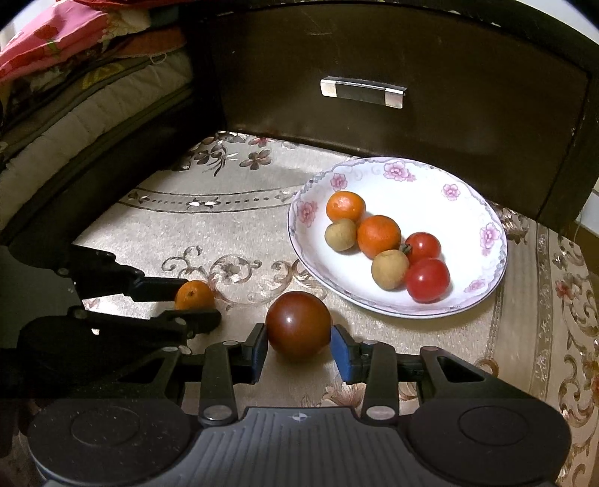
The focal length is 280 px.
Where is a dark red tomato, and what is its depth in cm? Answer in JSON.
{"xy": [298, 328], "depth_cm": 13.3}
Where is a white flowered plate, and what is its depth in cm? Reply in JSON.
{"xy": [468, 202], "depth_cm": 22.2}
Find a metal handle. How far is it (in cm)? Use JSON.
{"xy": [362, 92], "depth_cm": 23.6}
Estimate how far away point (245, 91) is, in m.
0.324
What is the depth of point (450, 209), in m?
0.235
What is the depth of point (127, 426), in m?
0.042
